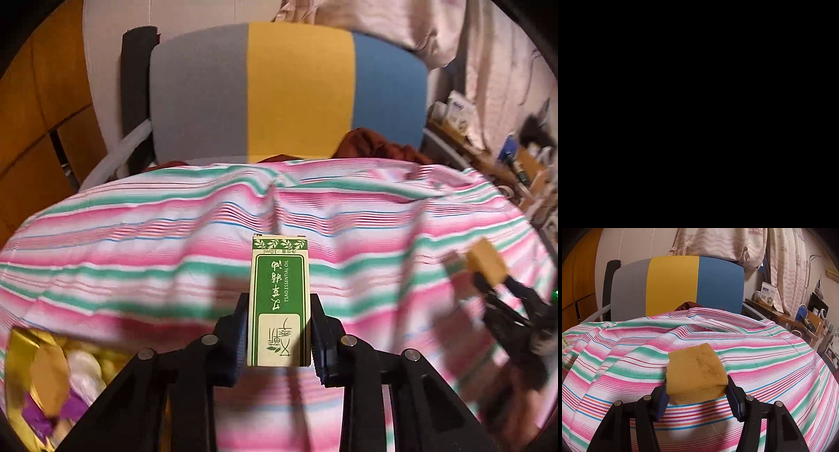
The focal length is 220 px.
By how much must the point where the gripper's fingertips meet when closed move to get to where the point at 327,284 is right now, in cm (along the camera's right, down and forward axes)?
(5.0, 0.6, 7.5)

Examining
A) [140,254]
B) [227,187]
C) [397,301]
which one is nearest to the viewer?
[397,301]

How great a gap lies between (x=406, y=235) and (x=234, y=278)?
215 millimetres

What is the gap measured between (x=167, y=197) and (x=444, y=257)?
40.3cm

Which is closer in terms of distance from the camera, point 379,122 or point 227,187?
point 227,187

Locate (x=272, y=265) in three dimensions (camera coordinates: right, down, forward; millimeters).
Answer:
(-2, 12, 113)

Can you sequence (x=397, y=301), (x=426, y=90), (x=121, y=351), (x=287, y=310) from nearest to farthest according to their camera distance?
(x=287, y=310) → (x=121, y=351) → (x=397, y=301) → (x=426, y=90)

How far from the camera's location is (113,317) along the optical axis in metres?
0.16

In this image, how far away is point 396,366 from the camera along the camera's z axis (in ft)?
0.20

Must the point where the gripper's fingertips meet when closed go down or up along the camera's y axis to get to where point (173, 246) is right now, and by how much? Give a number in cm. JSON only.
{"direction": "up", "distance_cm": 3.1}

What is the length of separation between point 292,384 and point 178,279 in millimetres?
139

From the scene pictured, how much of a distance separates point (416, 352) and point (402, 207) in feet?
0.89

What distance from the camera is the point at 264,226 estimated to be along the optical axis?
0.24 meters

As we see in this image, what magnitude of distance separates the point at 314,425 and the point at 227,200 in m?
0.24

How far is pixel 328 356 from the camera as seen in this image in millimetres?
68

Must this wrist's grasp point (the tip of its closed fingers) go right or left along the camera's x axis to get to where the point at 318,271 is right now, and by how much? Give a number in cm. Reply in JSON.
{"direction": "right", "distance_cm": 4.1}

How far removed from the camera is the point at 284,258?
0.12 meters

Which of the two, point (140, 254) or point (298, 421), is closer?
point (298, 421)

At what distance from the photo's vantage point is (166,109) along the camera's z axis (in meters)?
0.59

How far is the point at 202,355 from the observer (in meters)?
0.06

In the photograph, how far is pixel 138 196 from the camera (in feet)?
0.89

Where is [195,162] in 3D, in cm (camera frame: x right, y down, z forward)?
(-30.8, -30.3, 72.7)

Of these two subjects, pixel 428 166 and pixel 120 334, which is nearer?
pixel 120 334

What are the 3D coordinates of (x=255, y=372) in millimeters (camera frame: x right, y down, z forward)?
(-17, 102, 146)

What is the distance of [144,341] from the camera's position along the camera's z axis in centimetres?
15.1

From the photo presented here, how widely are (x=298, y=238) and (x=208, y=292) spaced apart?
105 mm

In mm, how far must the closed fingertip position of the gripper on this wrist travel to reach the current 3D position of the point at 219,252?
99
